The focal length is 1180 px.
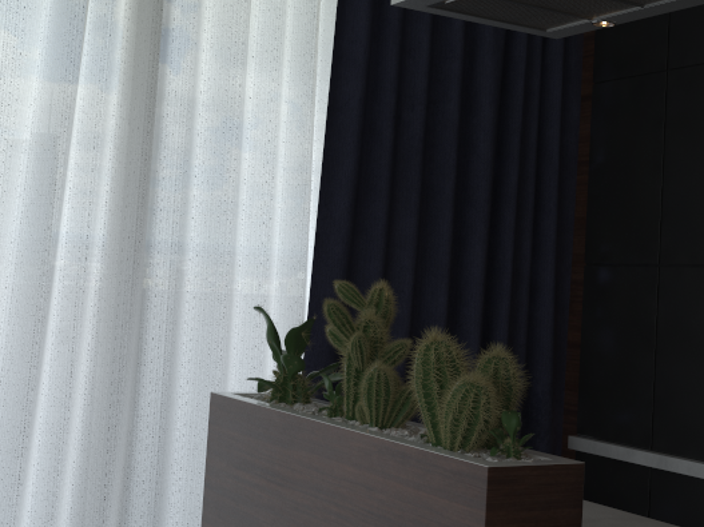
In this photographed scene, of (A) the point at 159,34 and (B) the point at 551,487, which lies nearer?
(B) the point at 551,487

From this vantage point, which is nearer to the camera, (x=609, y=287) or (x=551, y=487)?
(x=551, y=487)

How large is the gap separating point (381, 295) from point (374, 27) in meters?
1.56

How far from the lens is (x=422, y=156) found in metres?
3.58

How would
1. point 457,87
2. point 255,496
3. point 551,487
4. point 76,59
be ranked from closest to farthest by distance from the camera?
point 551,487 < point 255,496 < point 76,59 < point 457,87

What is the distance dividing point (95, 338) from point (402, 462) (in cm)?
157

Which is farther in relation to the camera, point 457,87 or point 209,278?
point 457,87

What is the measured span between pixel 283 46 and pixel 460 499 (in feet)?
6.60

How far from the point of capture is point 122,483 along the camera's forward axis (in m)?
3.25

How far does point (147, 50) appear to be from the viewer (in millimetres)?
3224

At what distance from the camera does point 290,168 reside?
3.47 m

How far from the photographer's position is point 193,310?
336 cm

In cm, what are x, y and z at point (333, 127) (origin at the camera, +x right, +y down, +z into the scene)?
(-5, -40, 346)

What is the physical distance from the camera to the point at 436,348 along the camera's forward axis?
73.2 inches

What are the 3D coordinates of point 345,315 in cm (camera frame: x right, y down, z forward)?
(-1, 9, 214)

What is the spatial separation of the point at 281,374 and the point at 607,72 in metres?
1.89

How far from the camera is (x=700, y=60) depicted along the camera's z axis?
3.42 m

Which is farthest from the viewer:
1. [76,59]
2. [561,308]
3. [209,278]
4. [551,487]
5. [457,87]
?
[561,308]

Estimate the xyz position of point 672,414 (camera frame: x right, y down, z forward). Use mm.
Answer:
(947, 446, 3452)

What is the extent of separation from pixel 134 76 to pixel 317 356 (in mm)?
943

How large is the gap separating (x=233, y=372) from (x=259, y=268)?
31cm

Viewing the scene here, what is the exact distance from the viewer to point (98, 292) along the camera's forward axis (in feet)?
10.6

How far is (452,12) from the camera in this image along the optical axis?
2485 mm
